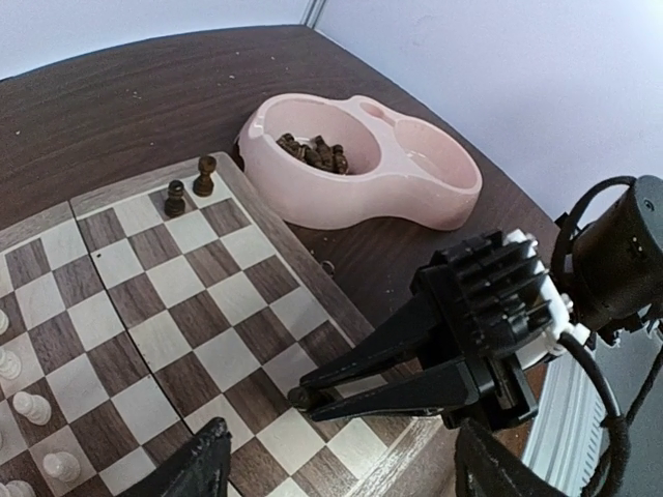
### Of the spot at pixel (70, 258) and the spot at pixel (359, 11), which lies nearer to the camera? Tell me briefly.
The nearer one is the spot at pixel (70, 258).

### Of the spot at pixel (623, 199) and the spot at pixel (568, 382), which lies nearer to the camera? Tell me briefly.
The nearer one is the spot at pixel (623, 199).

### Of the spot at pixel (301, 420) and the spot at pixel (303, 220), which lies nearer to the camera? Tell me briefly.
The nearer one is the spot at pixel (301, 420).

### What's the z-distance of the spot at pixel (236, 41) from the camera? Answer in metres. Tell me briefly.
About 0.485 m.

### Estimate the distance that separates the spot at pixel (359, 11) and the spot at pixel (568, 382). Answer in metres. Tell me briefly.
Straight line: 0.780 m.

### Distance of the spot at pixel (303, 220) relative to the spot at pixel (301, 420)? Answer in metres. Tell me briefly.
The distance is about 0.174 m.

